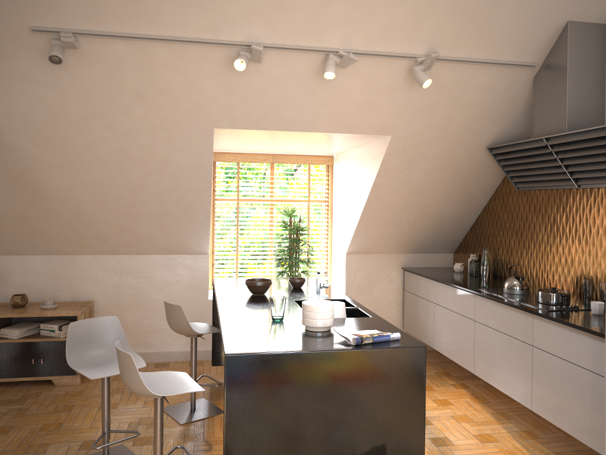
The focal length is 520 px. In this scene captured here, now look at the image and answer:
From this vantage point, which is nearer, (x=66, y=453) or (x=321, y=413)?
(x=321, y=413)

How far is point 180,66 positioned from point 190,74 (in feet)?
0.32

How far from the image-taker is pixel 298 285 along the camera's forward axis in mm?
4313

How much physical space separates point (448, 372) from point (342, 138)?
8.19ft

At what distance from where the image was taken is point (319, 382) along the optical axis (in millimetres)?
2513

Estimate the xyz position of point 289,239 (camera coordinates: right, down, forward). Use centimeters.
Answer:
(-15, 36, 563)

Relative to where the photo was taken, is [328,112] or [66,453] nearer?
[66,453]

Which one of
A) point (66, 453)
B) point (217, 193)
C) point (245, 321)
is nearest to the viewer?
point (245, 321)

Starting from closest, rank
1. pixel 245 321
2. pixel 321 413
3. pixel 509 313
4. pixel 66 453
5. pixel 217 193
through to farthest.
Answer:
pixel 321 413 < pixel 245 321 < pixel 66 453 < pixel 509 313 < pixel 217 193

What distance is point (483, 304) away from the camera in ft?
13.6

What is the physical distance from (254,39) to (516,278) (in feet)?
8.79

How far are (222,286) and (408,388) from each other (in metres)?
2.15

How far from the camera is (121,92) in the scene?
371cm

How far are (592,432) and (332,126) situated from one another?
8.76ft

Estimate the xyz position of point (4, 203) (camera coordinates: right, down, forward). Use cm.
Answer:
(-254, -1, 446)

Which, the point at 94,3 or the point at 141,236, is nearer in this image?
the point at 94,3

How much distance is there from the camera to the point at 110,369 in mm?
3111

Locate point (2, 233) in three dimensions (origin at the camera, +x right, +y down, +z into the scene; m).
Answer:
(-2.73, 0.26, 4.77)

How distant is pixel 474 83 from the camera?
4.00 meters

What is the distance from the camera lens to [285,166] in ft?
20.4

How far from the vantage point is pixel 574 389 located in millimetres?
3128

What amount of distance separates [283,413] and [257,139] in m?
2.78

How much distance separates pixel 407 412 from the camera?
102 inches
